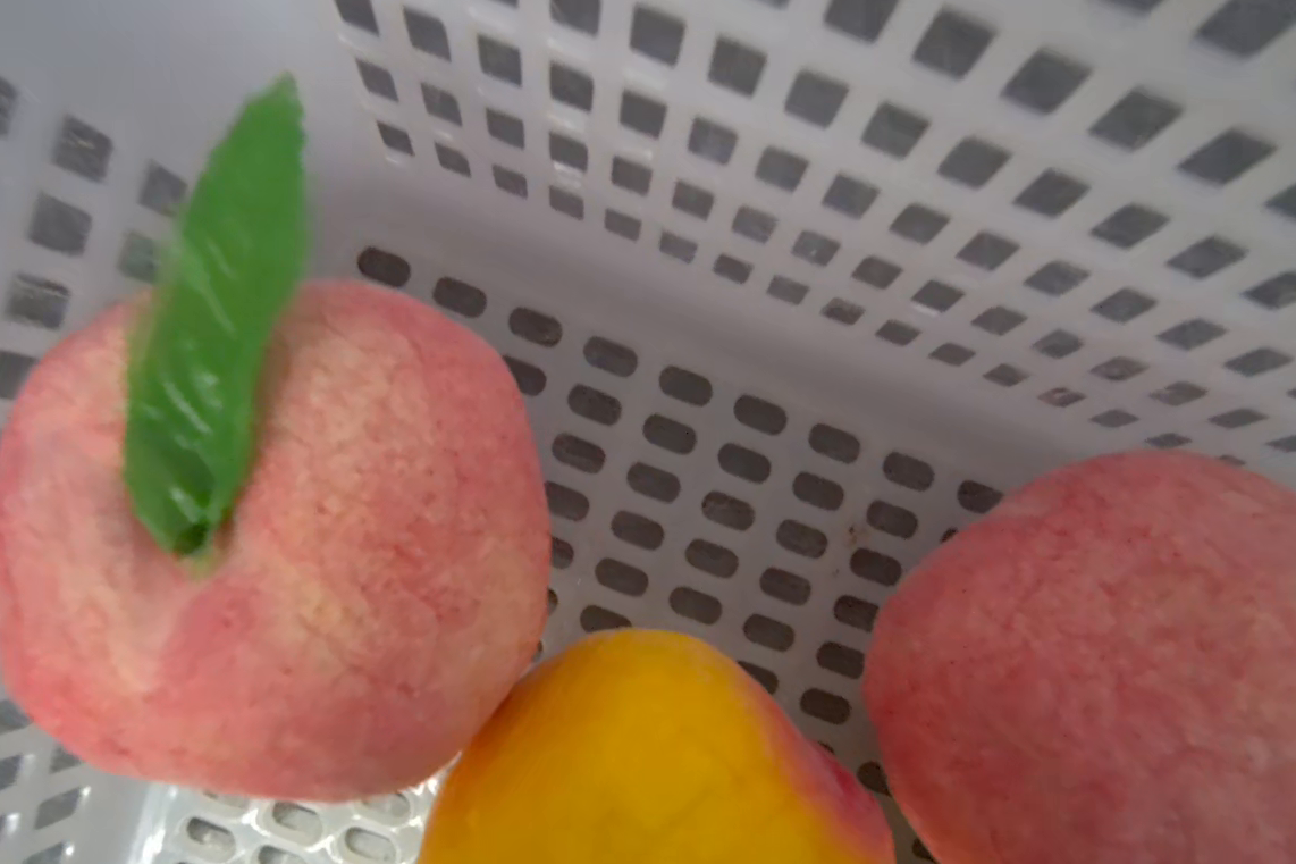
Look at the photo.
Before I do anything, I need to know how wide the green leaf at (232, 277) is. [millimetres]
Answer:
13 mm
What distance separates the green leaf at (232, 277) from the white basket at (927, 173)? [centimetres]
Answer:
8.5 cm
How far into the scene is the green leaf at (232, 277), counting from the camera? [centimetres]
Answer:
8.2 cm
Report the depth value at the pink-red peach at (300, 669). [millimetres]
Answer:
85 mm
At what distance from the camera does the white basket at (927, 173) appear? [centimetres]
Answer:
9.8 cm
